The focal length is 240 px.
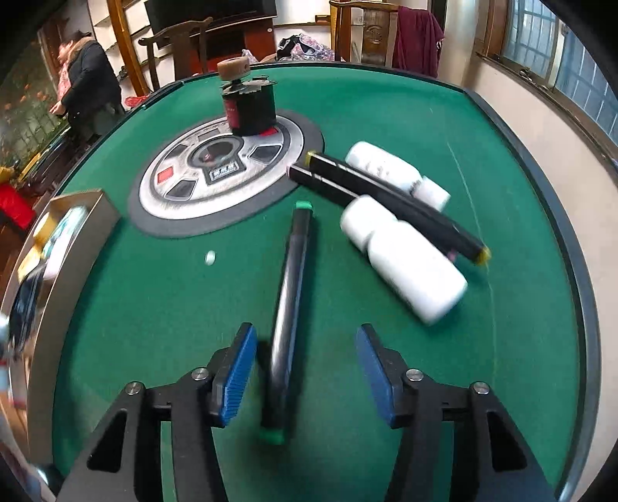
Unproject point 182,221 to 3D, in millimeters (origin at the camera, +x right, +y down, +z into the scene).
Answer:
(-104, -39, 180)

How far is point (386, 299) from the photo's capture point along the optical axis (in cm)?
13.8

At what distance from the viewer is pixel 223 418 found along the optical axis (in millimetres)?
62

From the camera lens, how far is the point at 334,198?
0.569 ft

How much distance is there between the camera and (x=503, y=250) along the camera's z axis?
14.9 centimetres

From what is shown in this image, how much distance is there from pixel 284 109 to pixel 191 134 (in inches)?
5.15

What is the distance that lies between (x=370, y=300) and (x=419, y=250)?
4.2cm

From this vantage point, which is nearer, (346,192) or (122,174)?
(346,192)

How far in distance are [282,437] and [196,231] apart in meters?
0.16

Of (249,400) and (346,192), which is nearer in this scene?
(249,400)

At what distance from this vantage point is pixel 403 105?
0.28 m

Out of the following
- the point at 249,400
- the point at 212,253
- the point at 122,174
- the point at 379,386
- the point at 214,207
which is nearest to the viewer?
the point at 379,386

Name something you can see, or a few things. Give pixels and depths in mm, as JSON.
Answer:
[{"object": "cork knob", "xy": [233, 69], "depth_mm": 170}]

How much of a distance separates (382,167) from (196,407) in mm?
170

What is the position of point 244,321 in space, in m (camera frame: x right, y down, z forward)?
(-0.037, 0.033, 0.137)

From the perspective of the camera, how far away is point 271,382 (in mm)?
108

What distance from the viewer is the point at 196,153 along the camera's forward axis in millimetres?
231

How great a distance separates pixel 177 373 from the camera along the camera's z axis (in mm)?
122
